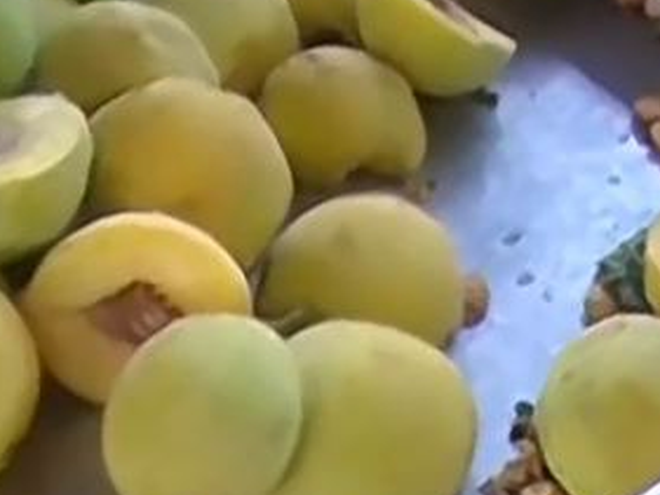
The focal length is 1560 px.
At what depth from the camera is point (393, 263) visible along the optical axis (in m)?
0.466

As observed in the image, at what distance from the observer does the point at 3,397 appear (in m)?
0.420

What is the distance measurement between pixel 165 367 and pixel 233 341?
19 mm

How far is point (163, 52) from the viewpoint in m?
0.497

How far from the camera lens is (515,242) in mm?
505

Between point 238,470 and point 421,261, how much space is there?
104mm

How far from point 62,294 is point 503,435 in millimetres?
130

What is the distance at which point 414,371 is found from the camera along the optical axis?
0.416 meters

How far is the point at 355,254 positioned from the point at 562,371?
0.254 feet

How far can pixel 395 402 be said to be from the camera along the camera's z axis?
41.0 centimetres

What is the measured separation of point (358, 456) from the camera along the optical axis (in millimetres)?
405

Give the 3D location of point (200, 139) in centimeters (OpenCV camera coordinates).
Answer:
(-3.7, -3.1, 45.9)

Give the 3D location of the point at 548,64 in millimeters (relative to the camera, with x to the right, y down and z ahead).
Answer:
(80, -67, 576)

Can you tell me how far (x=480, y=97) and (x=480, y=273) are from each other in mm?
88

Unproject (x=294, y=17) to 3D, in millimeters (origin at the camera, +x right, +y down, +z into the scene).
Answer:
(-12, -82, 573)

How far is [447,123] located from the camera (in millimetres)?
550

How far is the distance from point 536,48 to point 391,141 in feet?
0.296

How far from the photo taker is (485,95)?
22.01 inches
